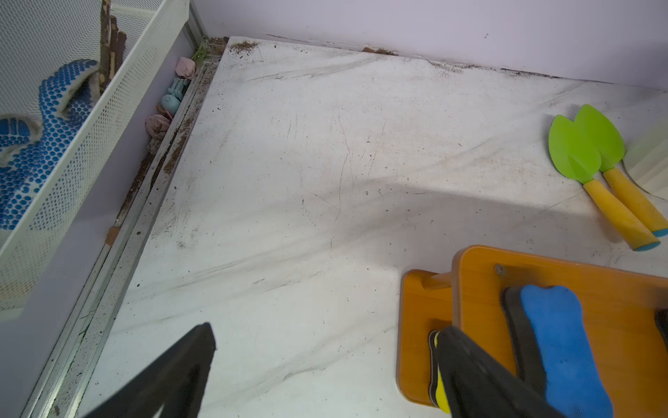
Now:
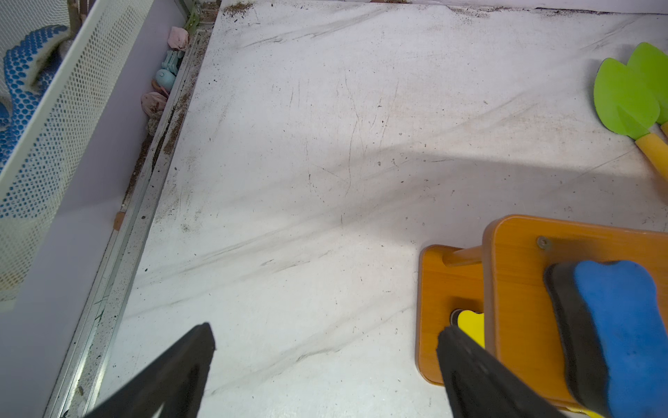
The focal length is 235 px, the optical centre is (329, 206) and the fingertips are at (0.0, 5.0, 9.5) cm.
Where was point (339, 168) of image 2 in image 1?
[330, 195]
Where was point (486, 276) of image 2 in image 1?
[454, 296]
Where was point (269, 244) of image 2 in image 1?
[261, 263]
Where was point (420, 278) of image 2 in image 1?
[401, 300]
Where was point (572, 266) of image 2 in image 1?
[519, 289]
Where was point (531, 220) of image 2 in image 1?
[490, 250]
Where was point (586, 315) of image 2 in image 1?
[530, 329]
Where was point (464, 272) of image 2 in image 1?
[440, 295]
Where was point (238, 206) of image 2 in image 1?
[234, 226]
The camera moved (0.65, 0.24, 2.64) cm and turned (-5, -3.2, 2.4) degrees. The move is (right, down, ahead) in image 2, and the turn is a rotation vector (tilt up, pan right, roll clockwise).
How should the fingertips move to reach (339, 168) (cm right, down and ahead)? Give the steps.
Same point in image 1: (330, 195)
Lens distortion: small
Corrected for the turn = (330, 195) rotated by (5, 3.2, -2.4) degrees = (342, 174)
Parallax in y = 174 - 168 = 6 px, too small to triangulate
Depth by eye ≈ 32.3 cm
Right of the camera ≈ 1.5 cm
Down from the camera ≈ -4.8 cm
From the fingertips = (right, down, depth) - fingertips = (1.5, -4.8, 32.3) - (0.0, 5.0, 9.5) = (1.5, -9.8, 22.8) cm
If I closed now, would that point be between the fingertips? no
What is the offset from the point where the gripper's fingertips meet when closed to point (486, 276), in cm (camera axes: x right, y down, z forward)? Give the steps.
Same point in image 1: (454, 296)
Lens distortion: small
Corrected for the turn = (454, 296) rotated by (5, 3.2, -2.4) degrees = (471, 270)
Parallax in x = 471 - 486 = -15 px
Pixels from centre = 471 - 329 = 142 px
Depth = (focal length × move right - pixels from centre × move ahead) / parallax = (235 × 0.65 - 142 × 2.64) / (-15) = (152.75 - 374.88) / (-15) = -222.13 / (-15) = 14.8 cm
Right of the camera ≈ 10.0 cm
Down from the camera ≈ 4.2 cm
From the fingertips = (right, down, depth) - fingertips = (10.0, 4.2, 14.8) - (0.0, 5.0, 9.5) = (10.0, -0.8, 5.3) cm
If I closed now, would that point be between the fingertips? no
